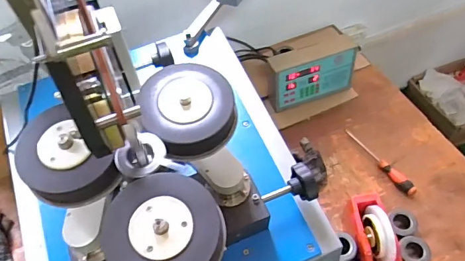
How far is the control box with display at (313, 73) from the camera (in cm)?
106.1
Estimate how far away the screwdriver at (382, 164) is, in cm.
94.8
